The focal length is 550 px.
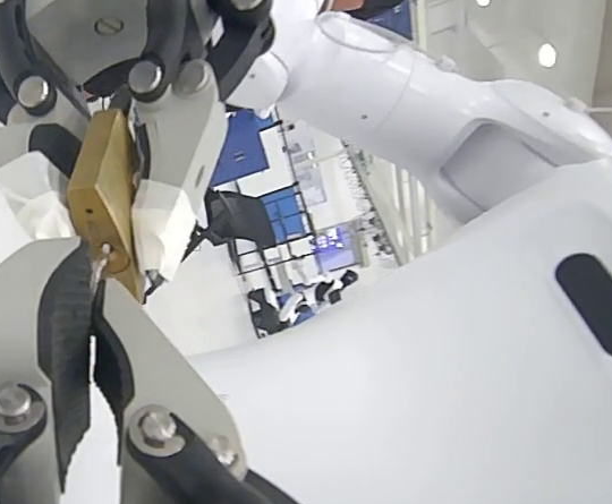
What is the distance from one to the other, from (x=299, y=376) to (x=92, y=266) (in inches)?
11.81

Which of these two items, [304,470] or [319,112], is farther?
[319,112]

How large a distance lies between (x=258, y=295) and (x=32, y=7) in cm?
525.9

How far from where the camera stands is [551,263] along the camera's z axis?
379 millimetres

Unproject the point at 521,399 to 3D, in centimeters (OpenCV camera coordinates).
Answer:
(11.2, 8.0, 34.1)

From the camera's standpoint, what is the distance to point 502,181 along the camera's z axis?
1.784ft

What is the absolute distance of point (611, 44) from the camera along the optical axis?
5239 millimetres

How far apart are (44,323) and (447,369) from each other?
30.8cm

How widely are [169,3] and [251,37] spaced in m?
0.02

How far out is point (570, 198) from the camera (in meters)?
0.40

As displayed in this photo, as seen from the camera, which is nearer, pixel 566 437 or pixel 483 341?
pixel 566 437

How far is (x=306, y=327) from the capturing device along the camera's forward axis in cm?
44.0

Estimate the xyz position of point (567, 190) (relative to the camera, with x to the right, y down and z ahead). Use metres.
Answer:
(0.154, -0.036, 0.404)

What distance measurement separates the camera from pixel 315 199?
18.008ft

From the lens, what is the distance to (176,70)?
0.13m

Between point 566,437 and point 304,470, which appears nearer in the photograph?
point 566,437

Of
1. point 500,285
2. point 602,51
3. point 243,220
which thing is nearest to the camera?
point 500,285

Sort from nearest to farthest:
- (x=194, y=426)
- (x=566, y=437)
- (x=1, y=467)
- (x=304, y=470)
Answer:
(x=1, y=467)
(x=194, y=426)
(x=566, y=437)
(x=304, y=470)

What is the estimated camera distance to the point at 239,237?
295.4cm

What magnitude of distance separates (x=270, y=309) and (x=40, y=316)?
522.1cm

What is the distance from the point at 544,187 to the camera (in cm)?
42.6

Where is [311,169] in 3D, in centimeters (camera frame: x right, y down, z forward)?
(3.9, -78.4, 555.1)

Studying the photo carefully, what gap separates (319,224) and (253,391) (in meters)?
5.07
